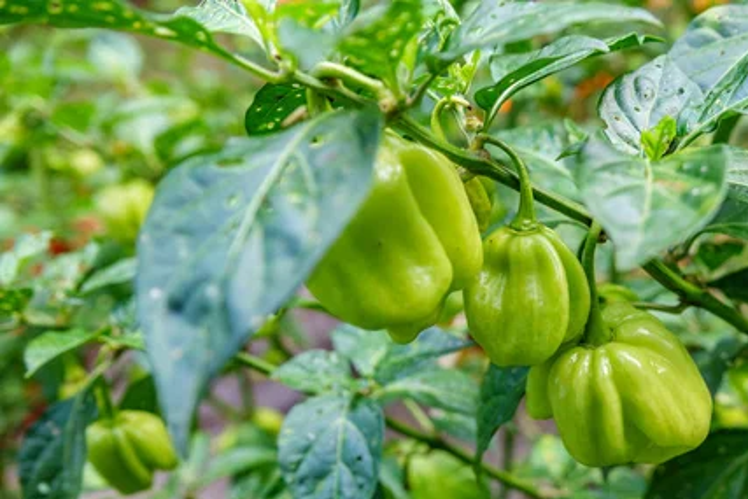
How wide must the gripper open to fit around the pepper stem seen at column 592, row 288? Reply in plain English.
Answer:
Approximately 0.3 centimeters.
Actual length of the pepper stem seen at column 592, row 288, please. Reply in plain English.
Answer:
I'd say 3.7 centimeters.
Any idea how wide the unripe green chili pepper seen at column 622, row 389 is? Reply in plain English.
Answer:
Looks like 4.7 centimeters.
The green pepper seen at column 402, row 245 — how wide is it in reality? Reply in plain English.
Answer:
Maybe 3.6 centimeters.
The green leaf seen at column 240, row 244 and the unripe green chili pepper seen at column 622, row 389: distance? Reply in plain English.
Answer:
Roughly 13.2 centimeters.
